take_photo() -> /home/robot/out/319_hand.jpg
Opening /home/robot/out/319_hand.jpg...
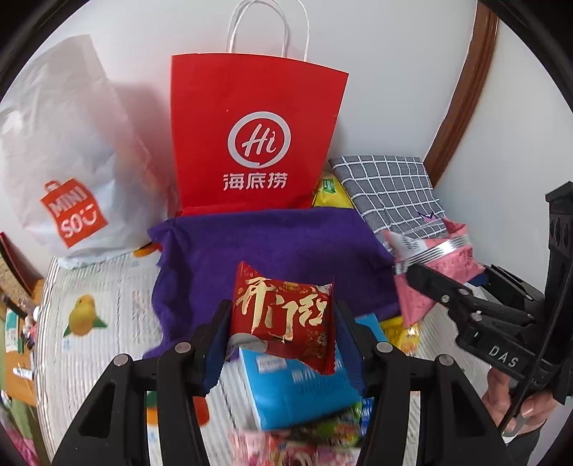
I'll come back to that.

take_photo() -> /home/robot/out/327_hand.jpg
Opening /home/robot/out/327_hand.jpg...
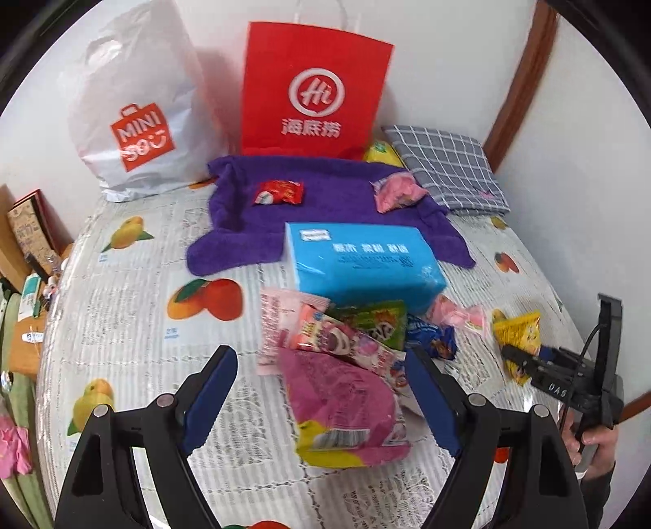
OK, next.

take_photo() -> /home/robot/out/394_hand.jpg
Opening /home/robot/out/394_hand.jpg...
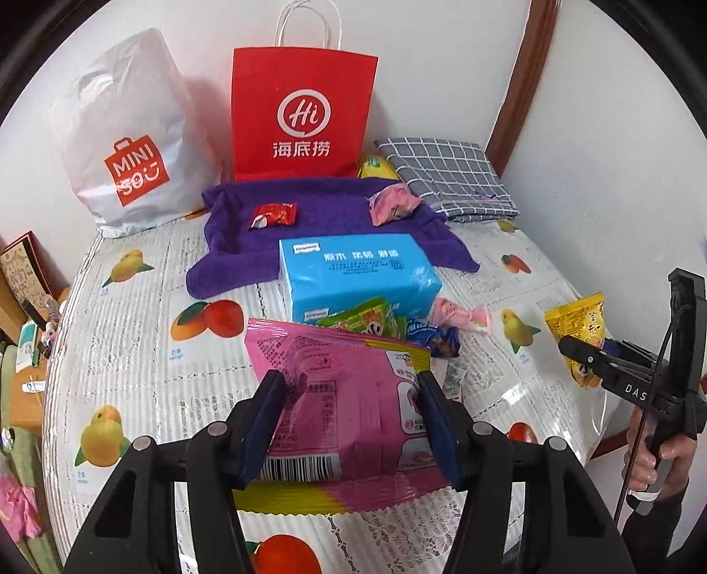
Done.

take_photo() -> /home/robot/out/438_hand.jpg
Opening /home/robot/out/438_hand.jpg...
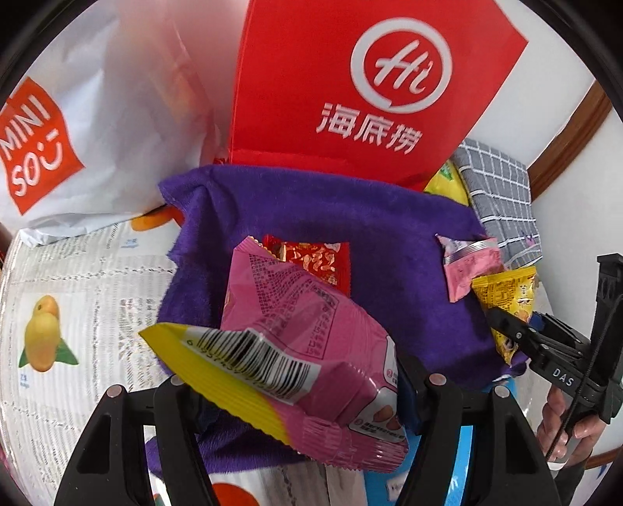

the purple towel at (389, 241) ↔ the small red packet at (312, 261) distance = 4.0 inches.
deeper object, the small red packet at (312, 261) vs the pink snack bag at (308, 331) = The small red packet.
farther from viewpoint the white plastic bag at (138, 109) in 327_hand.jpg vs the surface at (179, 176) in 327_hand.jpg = The surface at (179, 176) in 327_hand.jpg.
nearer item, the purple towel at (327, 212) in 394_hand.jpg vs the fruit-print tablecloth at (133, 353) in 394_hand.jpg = The fruit-print tablecloth.
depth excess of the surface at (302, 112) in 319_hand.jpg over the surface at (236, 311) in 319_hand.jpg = 5.7 inches.
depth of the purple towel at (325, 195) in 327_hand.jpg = 14.9 inches.
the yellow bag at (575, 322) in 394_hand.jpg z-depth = 7.4 inches.
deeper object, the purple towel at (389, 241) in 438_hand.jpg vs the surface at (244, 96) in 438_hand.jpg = The purple towel at (389, 241) in 438_hand.jpg.
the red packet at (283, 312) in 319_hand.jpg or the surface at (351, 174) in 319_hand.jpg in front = The red packet at (283, 312) in 319_hand.jpg.
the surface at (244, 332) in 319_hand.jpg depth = 3.6 inches.
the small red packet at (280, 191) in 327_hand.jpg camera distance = 13.0 inches.
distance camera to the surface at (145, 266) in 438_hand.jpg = 6.0 inches.
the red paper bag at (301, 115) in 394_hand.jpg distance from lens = 13.4 inches.
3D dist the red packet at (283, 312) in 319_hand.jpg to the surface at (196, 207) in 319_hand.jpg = 10.5 inches.
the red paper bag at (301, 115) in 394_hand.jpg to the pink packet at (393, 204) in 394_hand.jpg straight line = 8.2 inches.
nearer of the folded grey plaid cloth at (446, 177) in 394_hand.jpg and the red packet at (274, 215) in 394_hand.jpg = The red packet.
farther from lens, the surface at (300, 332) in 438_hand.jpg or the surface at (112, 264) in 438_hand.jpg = The surface at (112, 264) in 438_hand.jpg.
